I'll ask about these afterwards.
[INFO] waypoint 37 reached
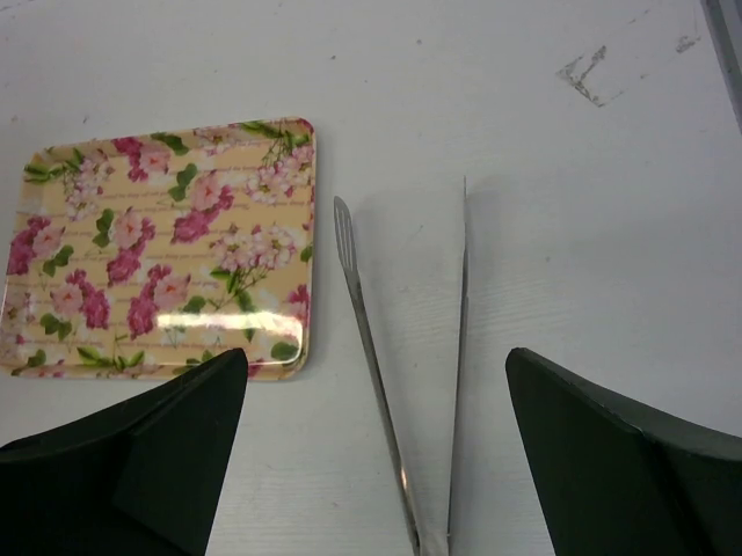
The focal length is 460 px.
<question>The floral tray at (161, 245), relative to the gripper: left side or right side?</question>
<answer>Left.</answer>
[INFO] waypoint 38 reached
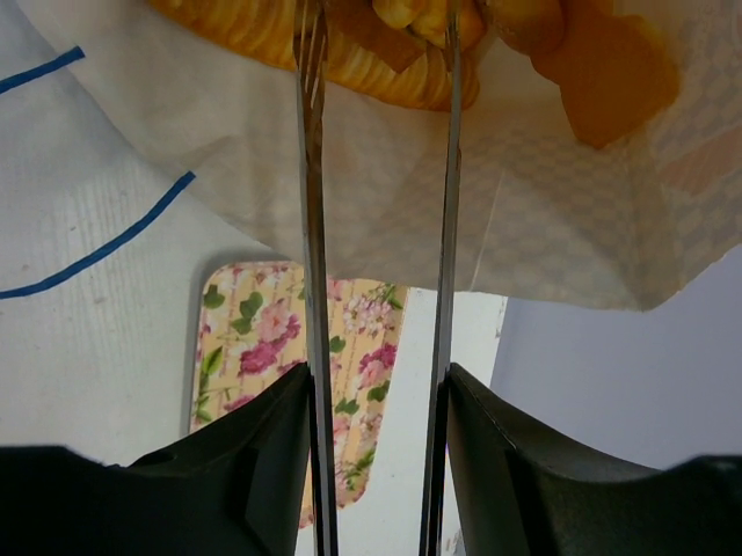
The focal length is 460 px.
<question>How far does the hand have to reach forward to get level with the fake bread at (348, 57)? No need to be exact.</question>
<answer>Approx. 23 centimetres.</answer>
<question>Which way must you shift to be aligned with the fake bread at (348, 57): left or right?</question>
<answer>Left.</answer>
